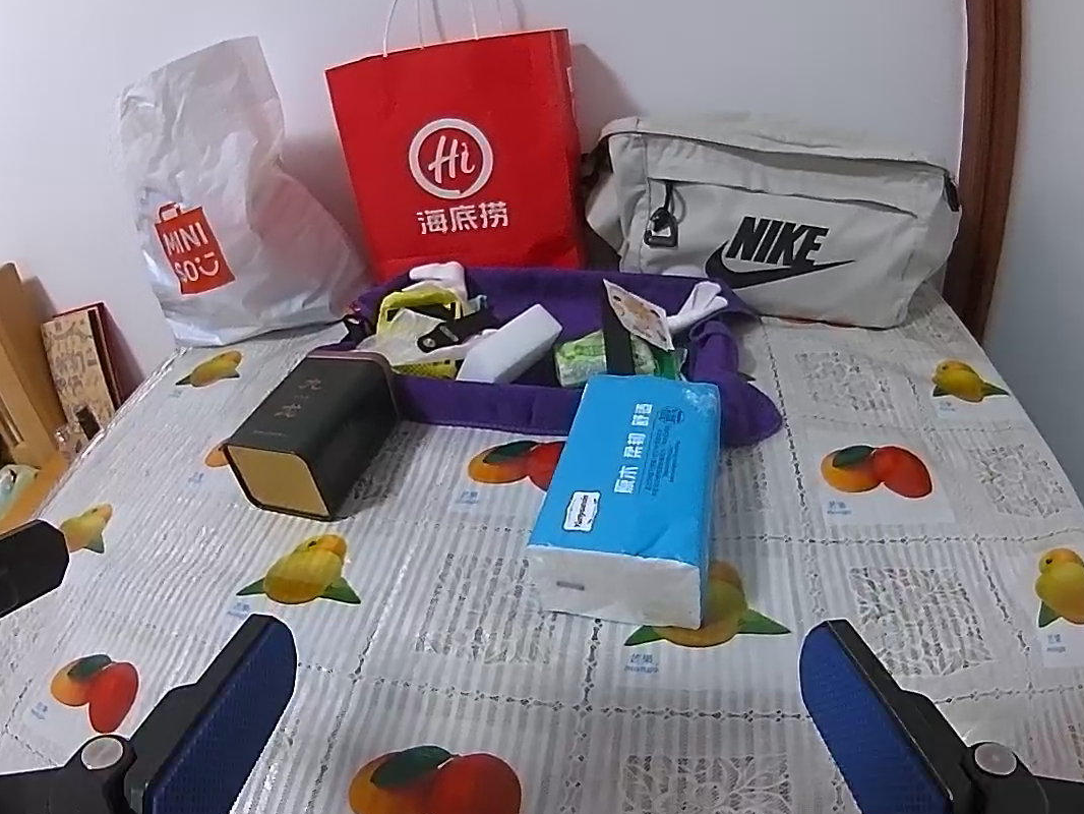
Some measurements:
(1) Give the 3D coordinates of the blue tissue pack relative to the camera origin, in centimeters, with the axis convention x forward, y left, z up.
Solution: (30.7, -3.7, -4.0)
